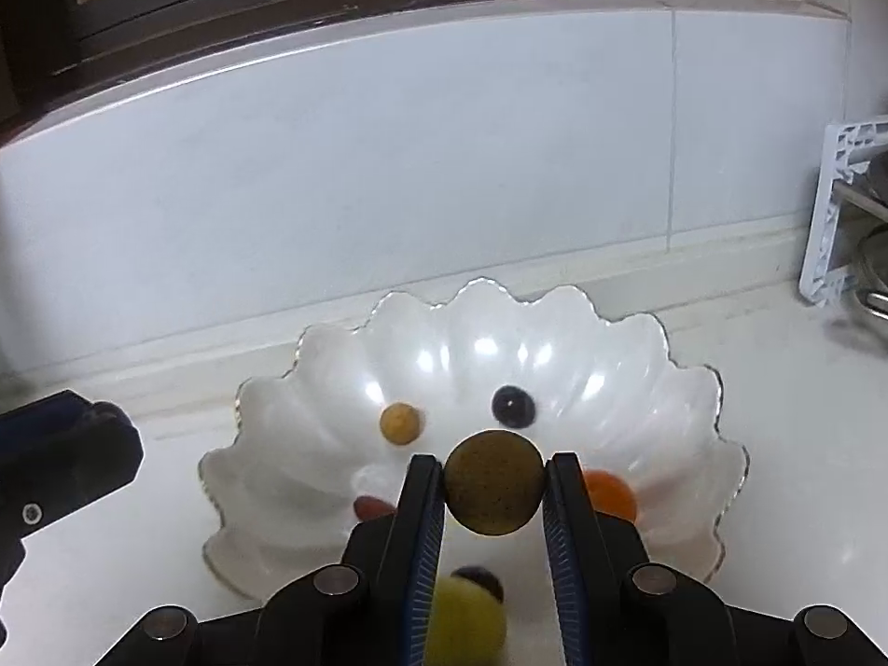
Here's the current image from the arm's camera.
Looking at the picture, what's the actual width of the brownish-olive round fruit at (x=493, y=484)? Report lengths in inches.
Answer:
0.8 in
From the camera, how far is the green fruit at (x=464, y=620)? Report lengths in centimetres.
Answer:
21.1 cm
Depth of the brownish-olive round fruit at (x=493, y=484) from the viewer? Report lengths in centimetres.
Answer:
11.2 cm
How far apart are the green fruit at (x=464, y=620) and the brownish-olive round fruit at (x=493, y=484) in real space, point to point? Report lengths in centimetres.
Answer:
13.5 cm
